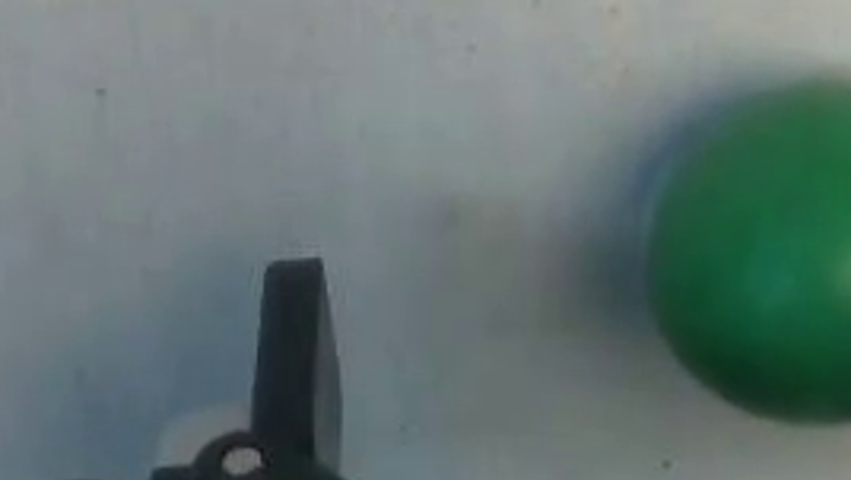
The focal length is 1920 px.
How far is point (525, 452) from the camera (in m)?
0.29
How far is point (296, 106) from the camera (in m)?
0.25
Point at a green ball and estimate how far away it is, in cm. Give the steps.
Location: (830, 224)
Opposite edges: (827, 81), (827, 421)
Apparent size = 421 - 81 = 340 px
Actual size ≈ 4.1 cm
Depth = focal length × actual size / apparent size = 1920 × 4.1 / 340 = 23.2 cm
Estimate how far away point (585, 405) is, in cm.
28.7
